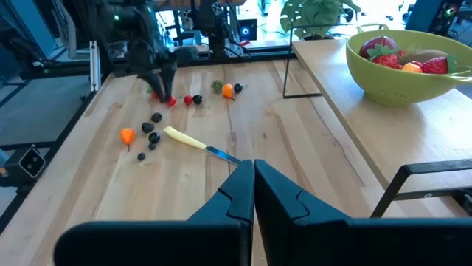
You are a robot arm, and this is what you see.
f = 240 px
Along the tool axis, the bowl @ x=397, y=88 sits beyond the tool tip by 19.0 centimetres.
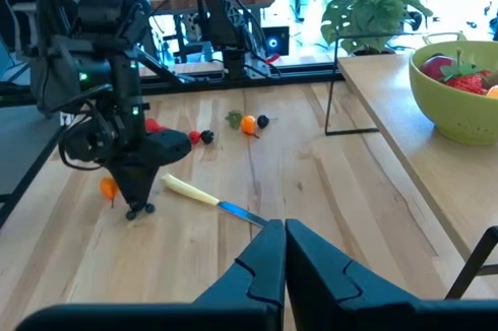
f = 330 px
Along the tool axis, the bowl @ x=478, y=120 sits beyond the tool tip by 19.1 centimetres.
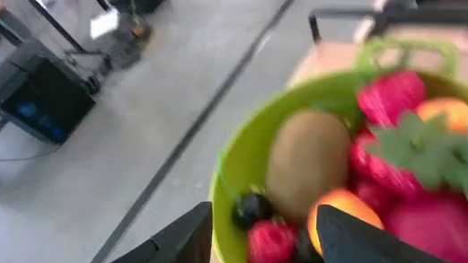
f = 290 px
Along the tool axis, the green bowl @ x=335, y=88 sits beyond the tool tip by 8.5 centimetres.
